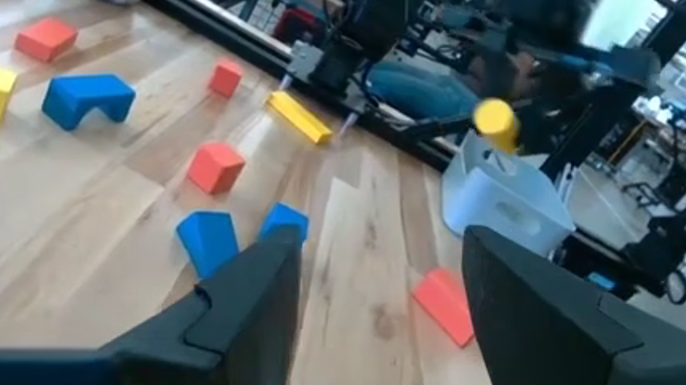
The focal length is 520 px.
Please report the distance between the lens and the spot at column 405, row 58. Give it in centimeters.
73.4 centimetres.
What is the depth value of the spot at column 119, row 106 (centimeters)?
42.3 centimetres.
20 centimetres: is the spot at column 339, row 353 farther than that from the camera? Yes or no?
Yes.
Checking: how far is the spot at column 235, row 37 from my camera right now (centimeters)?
72.6 centimetres.
